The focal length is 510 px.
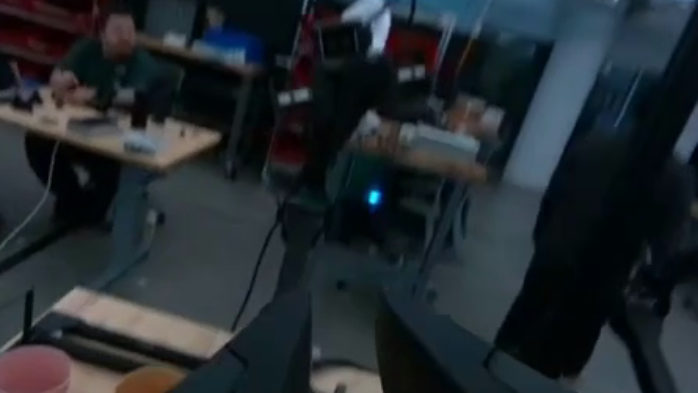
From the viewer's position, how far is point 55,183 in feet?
9.013

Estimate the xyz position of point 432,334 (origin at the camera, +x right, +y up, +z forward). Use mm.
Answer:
(13, -22, 80)

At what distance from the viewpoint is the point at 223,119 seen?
15.129 ft

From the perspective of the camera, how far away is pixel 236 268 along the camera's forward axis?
3.091 metres

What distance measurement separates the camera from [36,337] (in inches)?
28.94

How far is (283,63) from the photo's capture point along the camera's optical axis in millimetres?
4637

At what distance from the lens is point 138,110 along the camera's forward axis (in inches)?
91.51

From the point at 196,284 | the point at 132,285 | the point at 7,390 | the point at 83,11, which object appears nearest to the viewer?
the point at 7,390

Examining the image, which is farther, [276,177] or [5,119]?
[276,177]

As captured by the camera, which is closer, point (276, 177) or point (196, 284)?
point (196, 284)

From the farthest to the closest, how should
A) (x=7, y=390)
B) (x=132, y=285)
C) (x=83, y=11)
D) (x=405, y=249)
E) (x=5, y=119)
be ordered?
(x=83, y=11) > (x=405, y=249) > (x=132, y=285) > (x=5, y=119) > (x=7, y=390)

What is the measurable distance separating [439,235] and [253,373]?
2833 millimetres

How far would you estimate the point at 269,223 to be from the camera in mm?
3953

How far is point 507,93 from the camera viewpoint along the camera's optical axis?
4955mm

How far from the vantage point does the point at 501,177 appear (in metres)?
5.145

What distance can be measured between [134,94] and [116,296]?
39.40 inches

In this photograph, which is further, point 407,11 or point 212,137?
point 407,11

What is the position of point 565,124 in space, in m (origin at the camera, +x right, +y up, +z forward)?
(2.009, 0.666, 4.977)

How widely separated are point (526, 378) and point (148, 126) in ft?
8.480

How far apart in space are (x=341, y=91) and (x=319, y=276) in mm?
2694

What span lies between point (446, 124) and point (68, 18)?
3.551 meters

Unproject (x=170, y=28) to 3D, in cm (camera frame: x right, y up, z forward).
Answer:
(-161.7, 151.3, 453.4)

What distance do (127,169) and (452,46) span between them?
331.5cm
